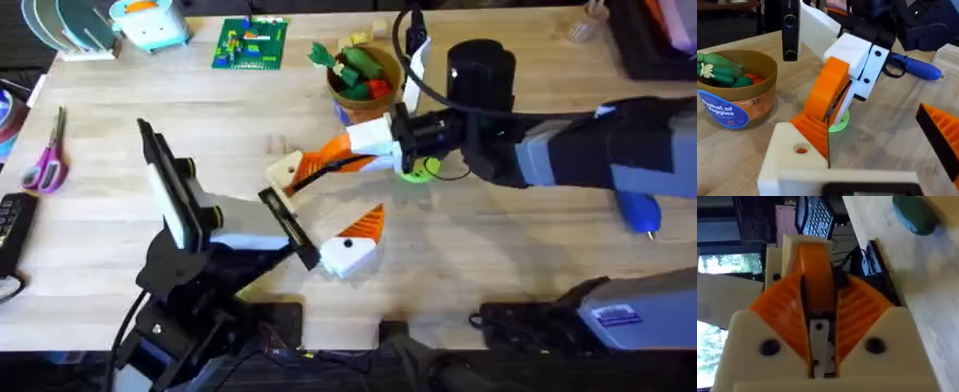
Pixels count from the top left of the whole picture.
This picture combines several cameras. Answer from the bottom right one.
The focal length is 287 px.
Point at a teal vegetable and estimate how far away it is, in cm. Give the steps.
Location: (914, 212)
Opposite edges: (903, 224), (925, 199)
Span in the image = √((925 - 903)² + (224 - 199)²) = 33 px
Physical span ≈ 3.6 cm
Depth = focal length · physical span / span in the image = 287 · 3.6 / 33 = 31.3 cm
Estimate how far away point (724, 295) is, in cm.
30.9
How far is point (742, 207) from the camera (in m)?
2.525
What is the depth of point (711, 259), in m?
3.998
